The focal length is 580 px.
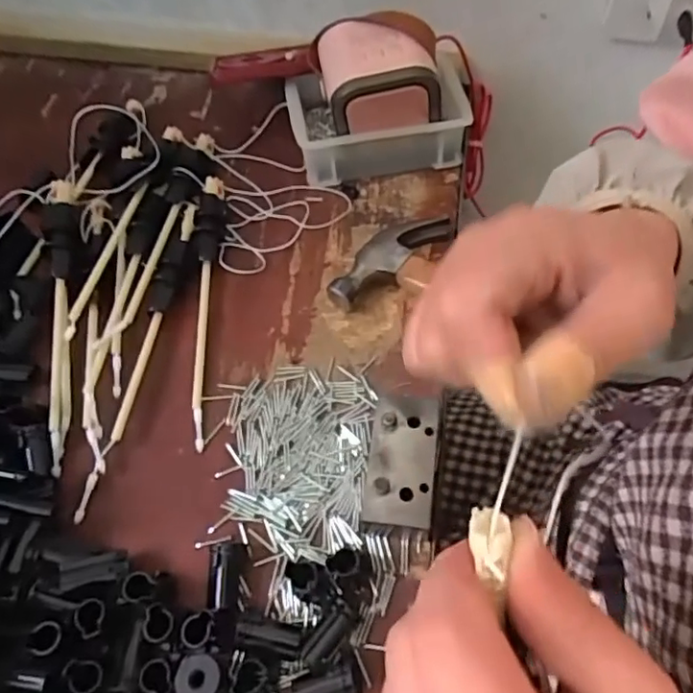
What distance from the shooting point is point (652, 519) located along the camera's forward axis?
239 millimetres

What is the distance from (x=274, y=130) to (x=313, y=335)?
0.701 feet

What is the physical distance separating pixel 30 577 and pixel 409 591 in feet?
0.716

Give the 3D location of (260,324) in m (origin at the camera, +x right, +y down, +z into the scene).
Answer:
(-0.064, -0.017, 0.450)

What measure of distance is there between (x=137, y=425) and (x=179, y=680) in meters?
0.166

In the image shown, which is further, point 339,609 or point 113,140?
point 113,140

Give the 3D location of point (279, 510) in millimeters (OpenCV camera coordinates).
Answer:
(-41, 102, 381)

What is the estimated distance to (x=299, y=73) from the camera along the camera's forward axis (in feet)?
1.614

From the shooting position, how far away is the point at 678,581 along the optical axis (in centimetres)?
21.6

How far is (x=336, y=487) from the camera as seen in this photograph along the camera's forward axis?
0.384m

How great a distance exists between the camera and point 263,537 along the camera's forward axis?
375 mm

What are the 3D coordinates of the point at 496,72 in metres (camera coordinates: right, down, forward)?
(0.160, -0.292, 0.594)

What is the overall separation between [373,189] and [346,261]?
0.079 meters

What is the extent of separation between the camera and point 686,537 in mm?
217

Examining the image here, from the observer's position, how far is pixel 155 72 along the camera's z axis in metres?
0.602

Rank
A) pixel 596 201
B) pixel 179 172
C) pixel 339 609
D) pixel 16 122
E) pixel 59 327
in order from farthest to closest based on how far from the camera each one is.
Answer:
pixel 16 122 > pixel 179 172 > pixel 59 327 > pixel 339 609 > pixel 596 201

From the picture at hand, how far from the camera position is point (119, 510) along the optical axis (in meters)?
0.390

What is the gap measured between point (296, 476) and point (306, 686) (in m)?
0.116

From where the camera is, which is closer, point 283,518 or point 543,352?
point 543,352

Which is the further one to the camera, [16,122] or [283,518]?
[16,122]

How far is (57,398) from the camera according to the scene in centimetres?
41.8

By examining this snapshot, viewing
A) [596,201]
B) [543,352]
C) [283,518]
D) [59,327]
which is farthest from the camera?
[59,327]

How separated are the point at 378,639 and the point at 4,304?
0.355 m
